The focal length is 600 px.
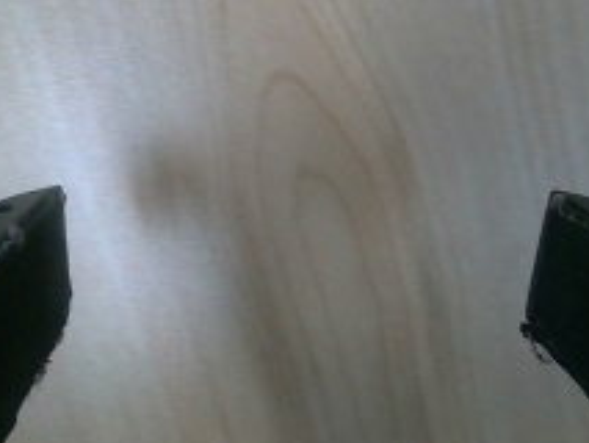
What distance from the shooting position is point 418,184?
0.134 metres

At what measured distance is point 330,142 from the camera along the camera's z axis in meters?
0.131

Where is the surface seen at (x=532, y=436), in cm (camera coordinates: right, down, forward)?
(5.5, 5.0, 14.8)

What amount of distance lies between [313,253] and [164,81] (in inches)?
1.97

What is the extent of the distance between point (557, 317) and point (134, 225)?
8.6cm

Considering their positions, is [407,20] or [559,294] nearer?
[559,294]

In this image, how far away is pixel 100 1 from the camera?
122mm

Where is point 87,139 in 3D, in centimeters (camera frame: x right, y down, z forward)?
(-4.6, -1.8, 12.8)

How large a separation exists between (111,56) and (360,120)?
55 millimetres

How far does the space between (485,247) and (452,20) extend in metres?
0.050

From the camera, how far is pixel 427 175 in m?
0.134

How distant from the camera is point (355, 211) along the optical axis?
0.135m

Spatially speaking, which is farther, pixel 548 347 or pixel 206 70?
pixel 206 70

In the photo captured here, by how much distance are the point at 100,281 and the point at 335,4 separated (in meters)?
0.080

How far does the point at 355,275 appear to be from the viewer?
5.43 inches

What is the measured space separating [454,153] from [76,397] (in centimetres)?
10.4

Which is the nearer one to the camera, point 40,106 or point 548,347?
point 548,347

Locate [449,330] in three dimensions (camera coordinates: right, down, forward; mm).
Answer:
(35, 25, 142)

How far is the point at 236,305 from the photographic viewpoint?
138mm

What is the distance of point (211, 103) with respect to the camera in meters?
0.128

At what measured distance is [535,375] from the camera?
5.71 inches
